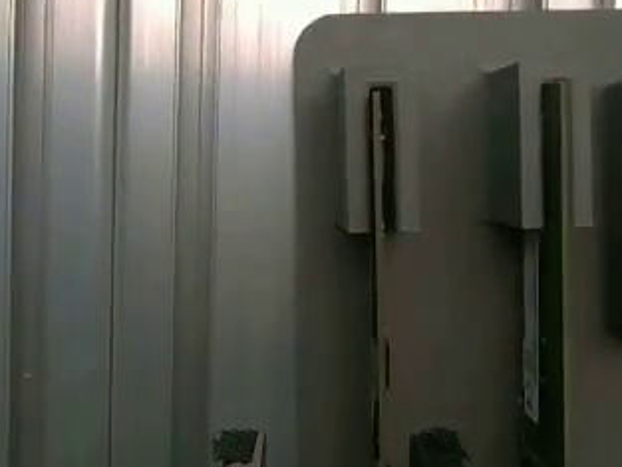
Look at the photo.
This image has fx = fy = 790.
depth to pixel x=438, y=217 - 18.6 centimeters.
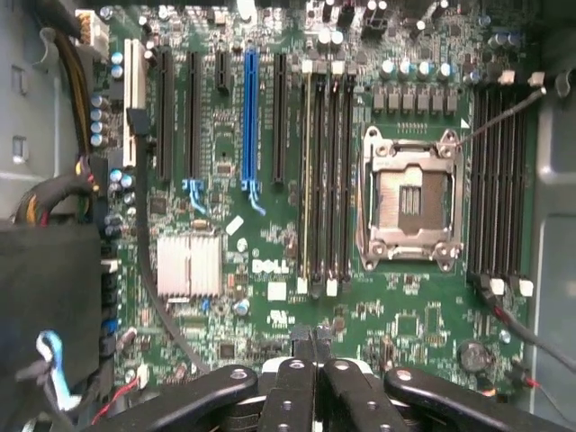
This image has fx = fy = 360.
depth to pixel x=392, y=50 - 25.4 centimeters.
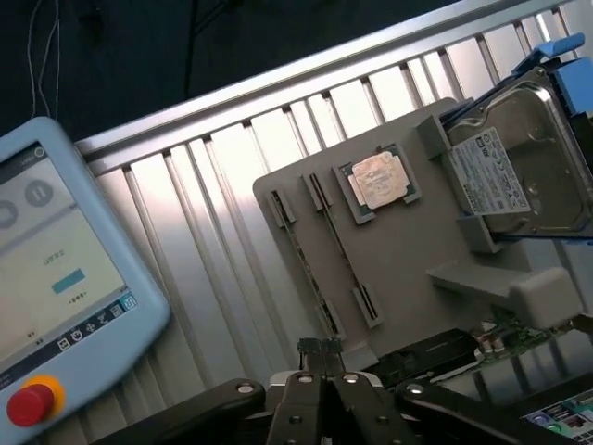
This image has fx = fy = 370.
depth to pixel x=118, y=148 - 33.8 centimeters.
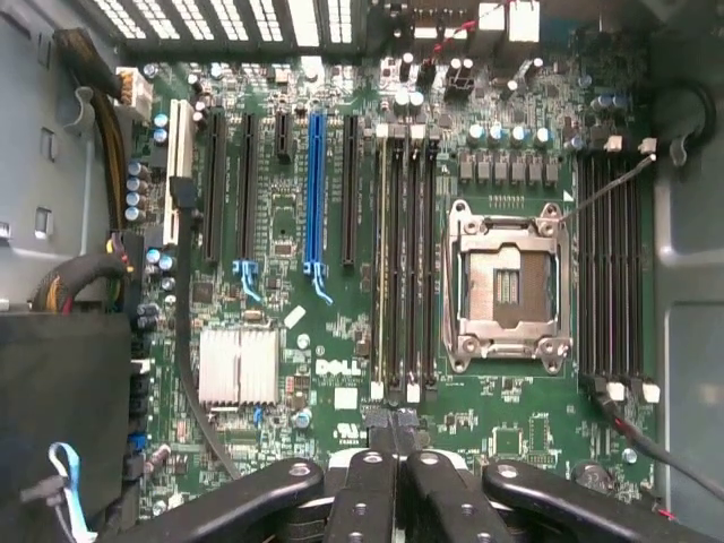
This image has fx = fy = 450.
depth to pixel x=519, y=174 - 26.8 centimeters.
